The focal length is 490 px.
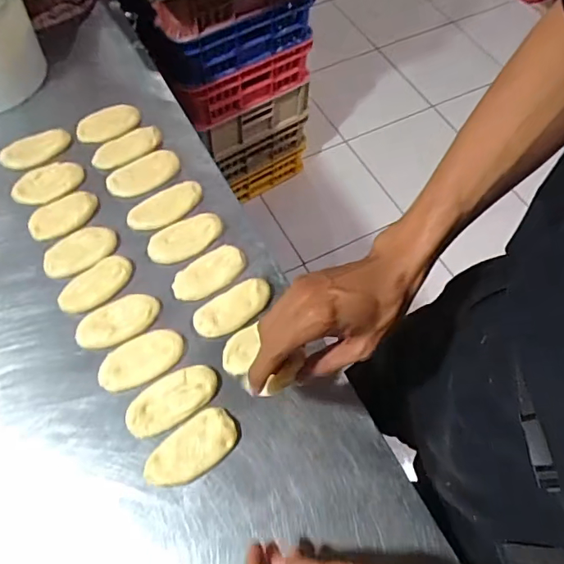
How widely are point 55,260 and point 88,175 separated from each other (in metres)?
0.15

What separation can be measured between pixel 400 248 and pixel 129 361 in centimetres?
34.7

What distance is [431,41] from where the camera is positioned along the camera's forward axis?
2.22m

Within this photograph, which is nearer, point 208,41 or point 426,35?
point 208,41

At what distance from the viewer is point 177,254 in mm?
651

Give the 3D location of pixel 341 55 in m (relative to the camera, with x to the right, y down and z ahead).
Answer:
(0.245, -0.934, 2.037)

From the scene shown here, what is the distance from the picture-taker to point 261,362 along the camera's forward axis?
1.252 ft

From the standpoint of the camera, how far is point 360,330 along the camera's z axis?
0.40 m

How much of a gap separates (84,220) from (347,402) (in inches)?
16.77

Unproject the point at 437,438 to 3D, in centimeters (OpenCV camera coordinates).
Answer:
(15.4, 15.6, 49.1)

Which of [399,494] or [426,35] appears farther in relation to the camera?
[426,35]

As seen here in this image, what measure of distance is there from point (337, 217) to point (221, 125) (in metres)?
0.52

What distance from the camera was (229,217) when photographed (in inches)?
27.70

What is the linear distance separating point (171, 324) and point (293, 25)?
0.97m

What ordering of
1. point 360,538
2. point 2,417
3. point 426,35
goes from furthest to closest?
1. point 426,35
2. point 2,417
3. point 360,538

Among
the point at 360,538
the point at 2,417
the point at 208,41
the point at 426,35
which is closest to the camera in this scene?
the point at 360,538

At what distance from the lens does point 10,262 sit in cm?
65.8

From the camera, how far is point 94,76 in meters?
0.84

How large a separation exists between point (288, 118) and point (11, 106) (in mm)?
892

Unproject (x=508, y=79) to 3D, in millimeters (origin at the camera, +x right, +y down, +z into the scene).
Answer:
(186, -165, 405)

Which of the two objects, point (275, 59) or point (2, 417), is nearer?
point (2, 417)

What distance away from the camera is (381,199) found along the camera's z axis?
1.74 meters

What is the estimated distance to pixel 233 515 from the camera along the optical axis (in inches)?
19.97
